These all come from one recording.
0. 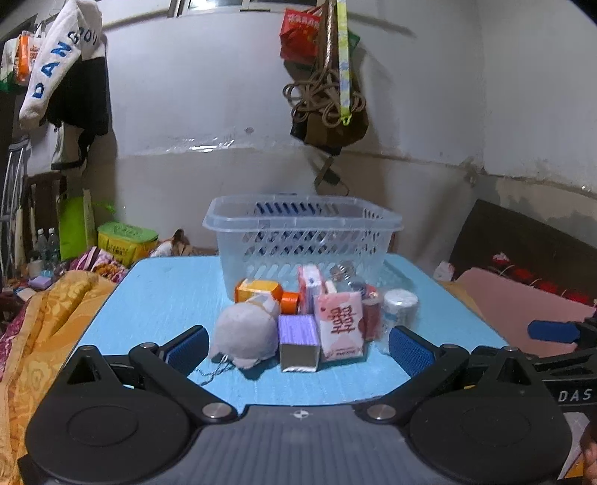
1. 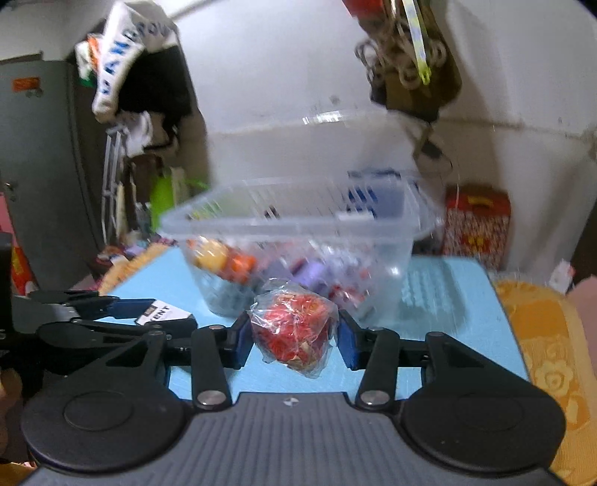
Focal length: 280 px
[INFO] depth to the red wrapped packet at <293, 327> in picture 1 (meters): 0.116
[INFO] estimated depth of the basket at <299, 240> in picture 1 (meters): 0.226
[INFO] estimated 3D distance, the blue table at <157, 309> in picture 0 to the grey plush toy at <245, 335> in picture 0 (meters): 0.171
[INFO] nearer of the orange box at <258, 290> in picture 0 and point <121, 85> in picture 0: orange box at <258, 290> in picture 0
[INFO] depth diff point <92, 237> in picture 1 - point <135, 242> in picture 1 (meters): 0.706
